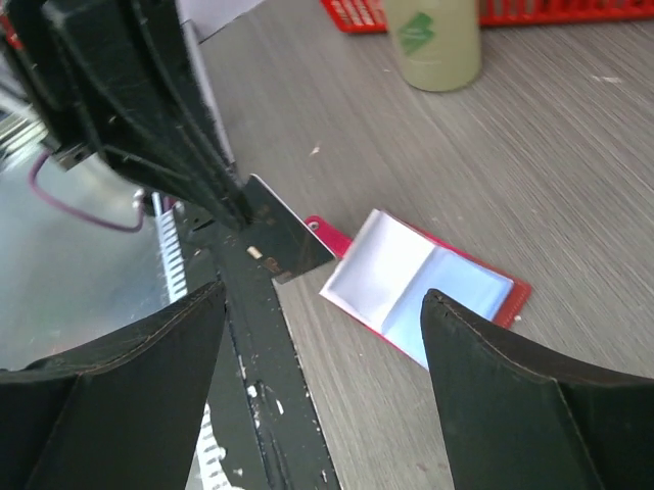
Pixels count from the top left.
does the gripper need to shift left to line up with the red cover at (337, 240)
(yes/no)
no
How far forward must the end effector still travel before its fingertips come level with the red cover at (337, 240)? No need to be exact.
~18 cm
